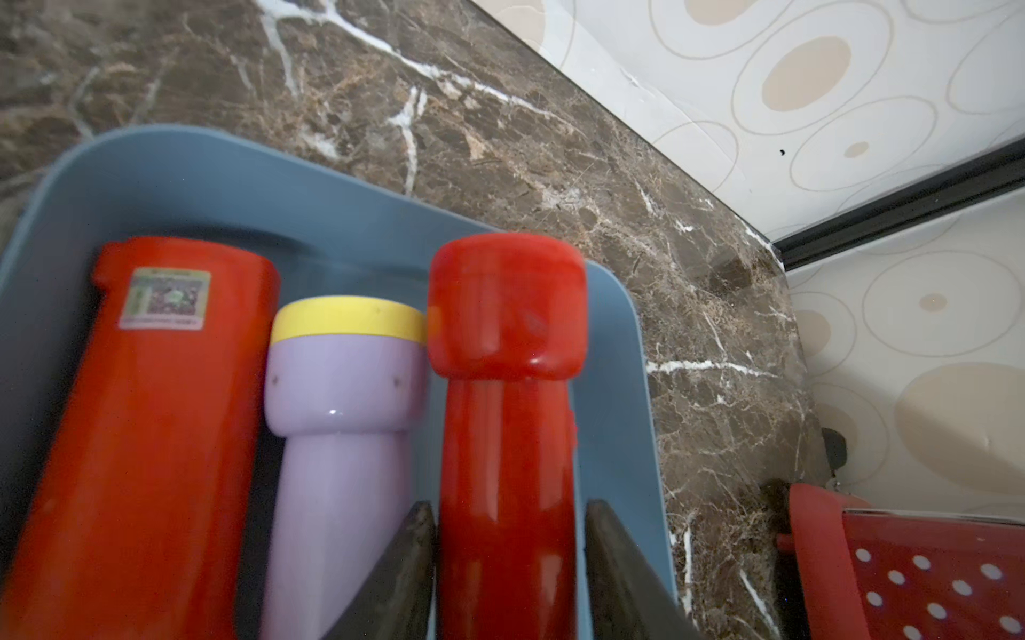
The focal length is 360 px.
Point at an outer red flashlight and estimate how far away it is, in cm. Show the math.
Location: (508, 343)
Endpoints: (443, 436), (575, 436)
Span in pixels = 575 - 443 = 132 px
True span ≈ 3.2 cm
Distance from the camera = focal length · true span / span in pixels = 360 · 3.2 / 132 = 8.7 cm
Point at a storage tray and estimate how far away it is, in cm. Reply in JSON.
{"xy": [166, 166], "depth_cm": 9.1}
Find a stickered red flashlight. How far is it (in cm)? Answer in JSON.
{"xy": [150, 416], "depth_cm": 7.7}
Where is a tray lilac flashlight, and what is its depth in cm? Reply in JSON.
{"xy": [339, 421], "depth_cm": 9.1}
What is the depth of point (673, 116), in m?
0.340
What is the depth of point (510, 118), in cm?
22.5
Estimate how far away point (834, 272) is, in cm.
44.0
